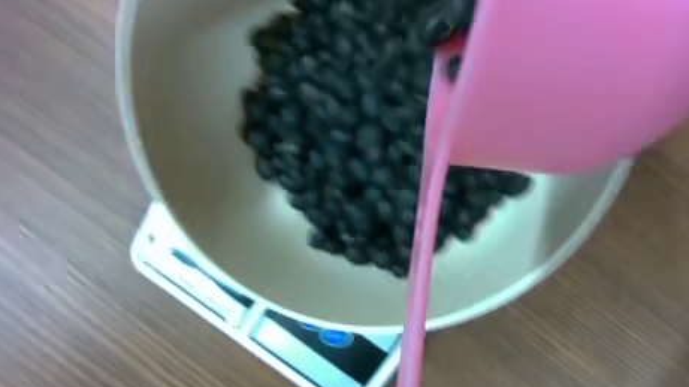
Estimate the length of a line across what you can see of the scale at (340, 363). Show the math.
True size: about 15.5 cm
Opposite edges: (132, 244), (385, 383)
Size in pixels = sqrt((385 - 132)^2 + (383 - 244)^2) = 289 px
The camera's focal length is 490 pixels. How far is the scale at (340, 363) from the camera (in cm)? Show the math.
Distance = focal length * true size / size in pixels = 490 * 15.5 / 289 = 26.3 cm
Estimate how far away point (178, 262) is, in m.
0.257
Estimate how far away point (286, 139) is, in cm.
20.6
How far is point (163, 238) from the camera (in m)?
0.256
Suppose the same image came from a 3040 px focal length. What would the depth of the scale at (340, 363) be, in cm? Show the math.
Distance = focal length * true size / size in pixels = 3040 * 15.5 / 289 = 163.0 cm
